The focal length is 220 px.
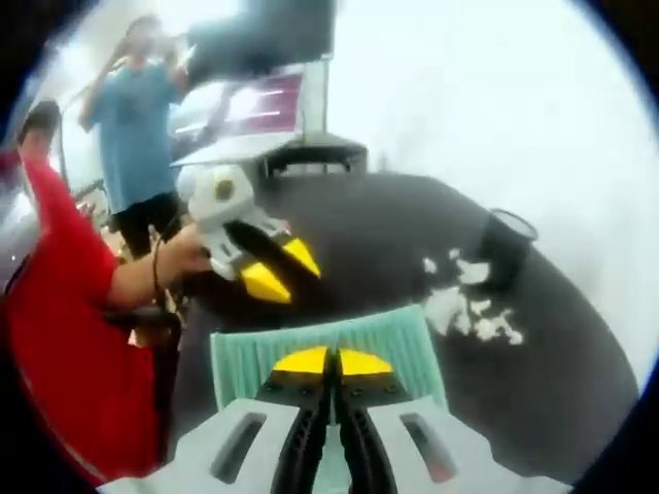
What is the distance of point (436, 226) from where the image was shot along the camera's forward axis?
0.411m

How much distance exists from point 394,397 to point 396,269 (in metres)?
0.245

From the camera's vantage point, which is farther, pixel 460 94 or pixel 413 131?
pixel 413 131

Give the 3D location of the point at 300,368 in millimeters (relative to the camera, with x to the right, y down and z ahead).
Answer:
(-14, 55, 86)

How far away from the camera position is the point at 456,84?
1.617 ft

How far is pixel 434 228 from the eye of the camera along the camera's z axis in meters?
0.401

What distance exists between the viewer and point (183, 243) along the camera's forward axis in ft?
0.811

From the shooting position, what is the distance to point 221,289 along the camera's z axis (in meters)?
0.255

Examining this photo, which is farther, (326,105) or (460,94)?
(326,105)

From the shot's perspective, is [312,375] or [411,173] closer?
[312,375]

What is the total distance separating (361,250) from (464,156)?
54.8 cm

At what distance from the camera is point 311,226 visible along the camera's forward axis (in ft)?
1.294

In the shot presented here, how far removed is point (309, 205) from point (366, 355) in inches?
16.17

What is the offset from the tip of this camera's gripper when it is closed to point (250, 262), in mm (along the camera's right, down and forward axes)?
(-88, -40, 67)

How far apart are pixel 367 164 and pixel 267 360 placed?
4.513 ft

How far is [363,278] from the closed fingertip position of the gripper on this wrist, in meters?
0.158

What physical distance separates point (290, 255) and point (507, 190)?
0.597 m

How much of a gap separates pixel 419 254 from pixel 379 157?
3.275 ft

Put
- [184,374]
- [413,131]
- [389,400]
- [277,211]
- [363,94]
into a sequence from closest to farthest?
[389,400] → [184,374] → [277,211] → [413,131] → [363,94]

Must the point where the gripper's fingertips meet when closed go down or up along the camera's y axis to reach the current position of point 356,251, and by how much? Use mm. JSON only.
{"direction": "up", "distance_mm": 48}

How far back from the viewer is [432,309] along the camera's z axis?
213mm

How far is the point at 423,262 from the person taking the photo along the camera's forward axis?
0.311 meters

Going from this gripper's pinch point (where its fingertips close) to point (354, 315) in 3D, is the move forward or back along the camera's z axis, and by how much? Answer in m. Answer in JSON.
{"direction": "forward", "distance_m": 0.103}

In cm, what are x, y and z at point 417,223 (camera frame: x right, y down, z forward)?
(17.2, -4.6, 41.5)

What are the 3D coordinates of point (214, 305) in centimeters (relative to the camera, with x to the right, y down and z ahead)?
(-14.4, 7.2, 23.2)

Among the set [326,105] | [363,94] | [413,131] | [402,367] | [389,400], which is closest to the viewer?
[389,400]

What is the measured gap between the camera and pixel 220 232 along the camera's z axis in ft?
0.742
